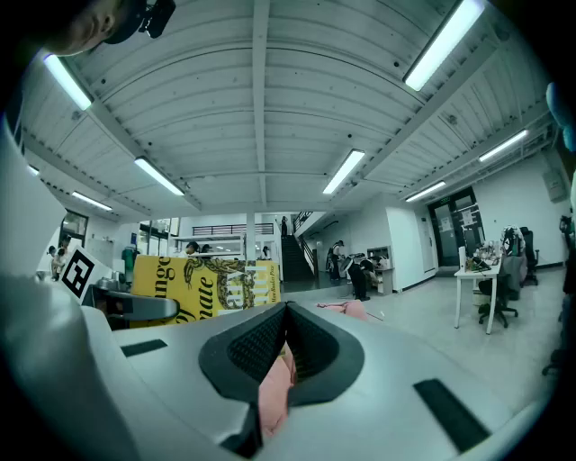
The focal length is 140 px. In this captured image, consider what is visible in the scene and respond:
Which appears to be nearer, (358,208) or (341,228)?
(358,208)

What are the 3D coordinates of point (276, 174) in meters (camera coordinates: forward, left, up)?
(2.317, 0.189, 1.109)

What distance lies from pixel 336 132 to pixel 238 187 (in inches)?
86.65

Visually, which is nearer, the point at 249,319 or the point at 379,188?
the point at 249,319

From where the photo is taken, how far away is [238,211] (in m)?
3.517

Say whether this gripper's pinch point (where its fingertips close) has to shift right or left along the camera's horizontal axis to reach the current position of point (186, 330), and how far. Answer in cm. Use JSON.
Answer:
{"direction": "left", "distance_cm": 4.1}

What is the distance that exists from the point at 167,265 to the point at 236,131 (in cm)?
195.7

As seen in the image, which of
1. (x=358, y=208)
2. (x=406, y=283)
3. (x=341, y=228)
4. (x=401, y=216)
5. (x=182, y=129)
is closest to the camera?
(x=182, y=129)

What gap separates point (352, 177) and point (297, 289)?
10.839 ft

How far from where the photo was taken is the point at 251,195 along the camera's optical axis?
3.244 metres

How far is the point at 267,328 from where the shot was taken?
0.251ft

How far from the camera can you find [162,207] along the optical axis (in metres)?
2.960

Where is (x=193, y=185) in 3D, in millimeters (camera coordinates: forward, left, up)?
(2461, 2007, 1063)

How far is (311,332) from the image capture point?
0.229ft

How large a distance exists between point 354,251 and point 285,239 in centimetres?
266.5

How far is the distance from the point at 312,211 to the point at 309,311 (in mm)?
3940

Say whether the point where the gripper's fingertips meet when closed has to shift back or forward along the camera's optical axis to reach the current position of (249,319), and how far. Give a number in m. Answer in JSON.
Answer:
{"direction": "back", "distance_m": 0.032}

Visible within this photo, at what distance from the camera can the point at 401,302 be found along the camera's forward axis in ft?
7.428

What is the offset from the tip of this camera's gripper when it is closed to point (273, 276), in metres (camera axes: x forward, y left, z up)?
(0.122, 0.017, -0.018)

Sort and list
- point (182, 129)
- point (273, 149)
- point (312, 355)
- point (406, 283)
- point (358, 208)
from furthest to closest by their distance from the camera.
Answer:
point (358, 208), point (406, 283), point (273, 149), point (182, 129), point (312, 355)

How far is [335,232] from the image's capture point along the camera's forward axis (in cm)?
500.1

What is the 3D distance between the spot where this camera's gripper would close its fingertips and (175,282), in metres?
0.181

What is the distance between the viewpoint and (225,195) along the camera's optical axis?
3.085 metres

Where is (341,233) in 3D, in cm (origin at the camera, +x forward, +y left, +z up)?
(478.0, -199.5, 7.4)

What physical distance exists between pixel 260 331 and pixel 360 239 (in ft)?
15.625

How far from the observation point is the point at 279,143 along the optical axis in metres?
1.760

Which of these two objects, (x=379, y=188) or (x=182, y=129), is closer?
(x=182, y=129)
